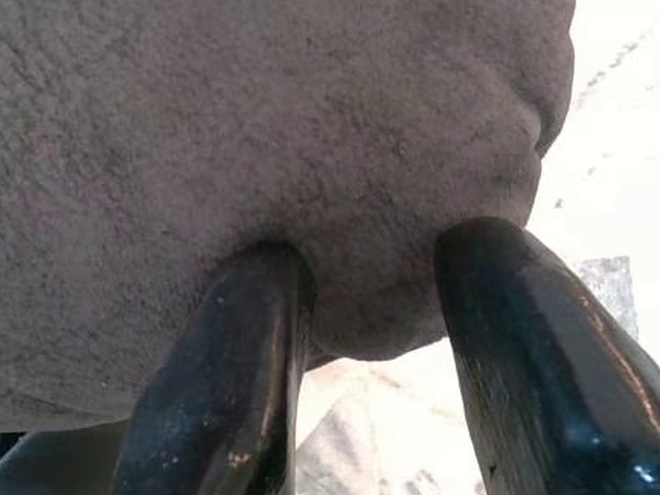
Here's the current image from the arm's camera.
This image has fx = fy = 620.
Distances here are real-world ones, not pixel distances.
Estimate the distance that separates the point at x=383, y=156 and the point at x=648, y=54. 30.9 inches
Can you tell how far the point at x=648, y=54 is from the camera? 29.8 inches
Need to know the nearer one: the point at x=497, y=183 or the point at x=99, y=86. The point at x=99, y=86
Determine the distance from the point at x=349, y=427 to the point at x=561, y=11. 23.3 inches
Of the point at x=349, y=427 and the point at x=561, y=11, which one is farther from the camera? The point at x=349, y=427
Quick sanity check: the point at x=365, y=194 more than 6.2 inches out from the camera? No
Please determine how far apart the point at x=497, y=183 and the point at x=99, y=86 are. 2.5 inches
So how far away from us is the point at x=383, y=156 in this picture? 3.7 inches
